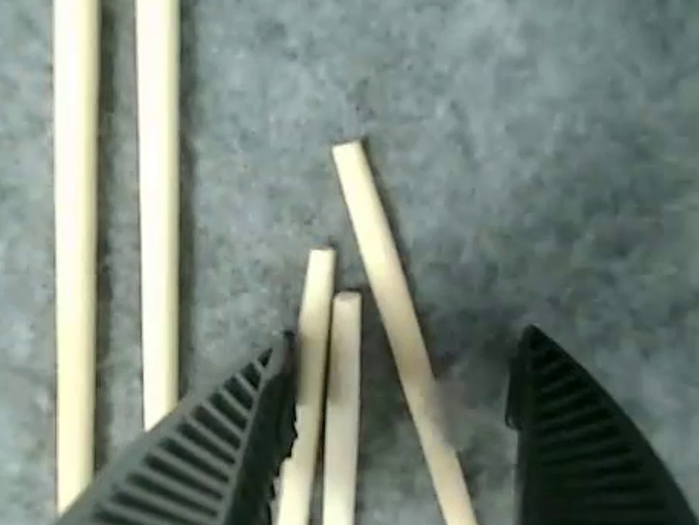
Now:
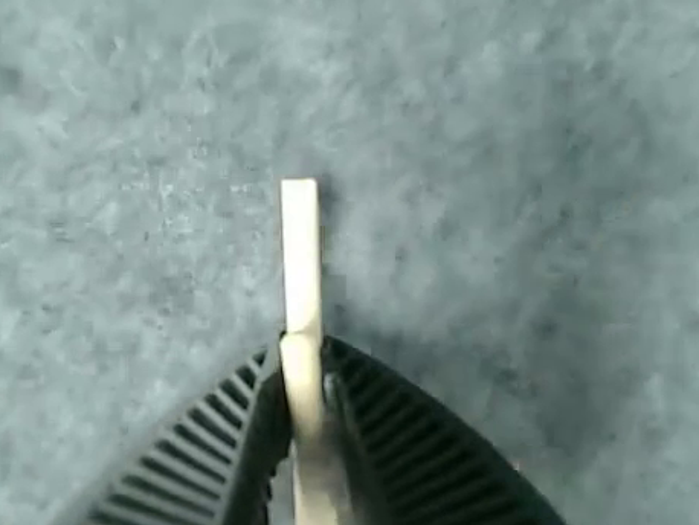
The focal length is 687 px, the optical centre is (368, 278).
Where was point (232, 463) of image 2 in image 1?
on the gripper
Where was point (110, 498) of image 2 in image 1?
on the gripper
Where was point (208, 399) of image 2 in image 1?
on the gripper
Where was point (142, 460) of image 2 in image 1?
on the gripper
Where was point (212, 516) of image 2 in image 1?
on the gripper
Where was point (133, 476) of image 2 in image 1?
on the gripper
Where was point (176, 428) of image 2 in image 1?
on the gripper
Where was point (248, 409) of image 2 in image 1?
on the gripper
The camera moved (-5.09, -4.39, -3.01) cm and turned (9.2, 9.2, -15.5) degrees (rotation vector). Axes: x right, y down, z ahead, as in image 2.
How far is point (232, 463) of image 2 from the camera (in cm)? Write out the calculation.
Same point in image 1: it moves with the camera, so can't triangulate
Estimated depth ≈ 9.7 cm
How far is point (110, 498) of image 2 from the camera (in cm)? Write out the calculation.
Same point in image 1: it moves with the camera, so can't triangulate
Estimated depth ≈ 8.9 cm
